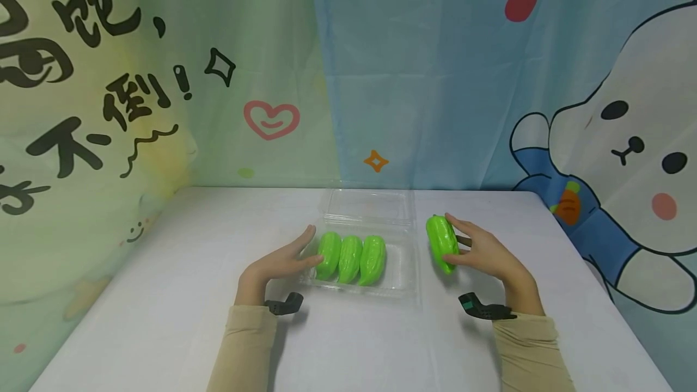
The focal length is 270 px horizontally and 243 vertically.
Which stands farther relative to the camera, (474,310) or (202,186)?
(202,186)

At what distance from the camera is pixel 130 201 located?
1.966 ft

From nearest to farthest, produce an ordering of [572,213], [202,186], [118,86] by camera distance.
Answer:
[118,86] < [572,213] < [202,186]

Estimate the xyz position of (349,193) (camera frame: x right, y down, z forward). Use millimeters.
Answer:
(27, -9, 721)

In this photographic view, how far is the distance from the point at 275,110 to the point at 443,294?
1.797 feet

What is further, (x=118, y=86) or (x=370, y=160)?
(x=370, y=160)

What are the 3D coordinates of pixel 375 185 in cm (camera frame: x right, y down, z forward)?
(10.3, -3.4, 75.0)

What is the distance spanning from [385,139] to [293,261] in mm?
366

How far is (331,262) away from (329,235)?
0.222 feet

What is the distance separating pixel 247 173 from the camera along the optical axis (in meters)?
0.74

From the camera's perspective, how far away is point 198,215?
2.265 feet

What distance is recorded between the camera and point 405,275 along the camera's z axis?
1.816ft

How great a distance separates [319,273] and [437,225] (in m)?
0.25

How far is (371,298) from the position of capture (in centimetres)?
52.5

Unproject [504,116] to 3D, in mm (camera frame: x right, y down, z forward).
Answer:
(358, -192, 581)

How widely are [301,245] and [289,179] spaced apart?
0.927ft

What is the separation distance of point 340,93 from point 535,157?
516 millimetres

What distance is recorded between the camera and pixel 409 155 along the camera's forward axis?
65.3cm

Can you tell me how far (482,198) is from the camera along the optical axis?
0.68m

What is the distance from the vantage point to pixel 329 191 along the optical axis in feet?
2.41

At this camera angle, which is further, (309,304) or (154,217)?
(154,217)

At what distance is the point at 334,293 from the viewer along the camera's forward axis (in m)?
0.53

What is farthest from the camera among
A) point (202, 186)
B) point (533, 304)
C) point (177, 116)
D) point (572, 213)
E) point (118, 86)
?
point (202, 186)
